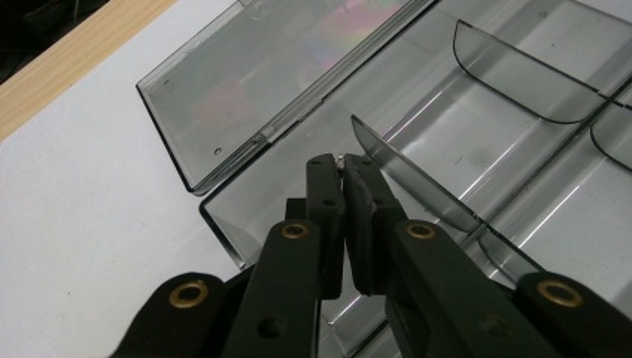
[request] Find the white table covering. Give the pixel, then the depth in cm.
[reply] (x=81, y=209), 16.8 cm
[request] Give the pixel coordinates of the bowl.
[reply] no bowl in view
[request] Estimate depth: the spot at pixel (x=58, y=166). Give it in cm. Digits only.
[reply] 18.4
[request] Between the spot at pixel (x=500, y=66) and the spot at pixel (x=93, y=284), how far is it? Give it in cm. Digits only.
[reply] 20.4
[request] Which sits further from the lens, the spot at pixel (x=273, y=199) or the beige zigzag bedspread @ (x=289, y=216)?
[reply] no beige zigzag bedspread in view
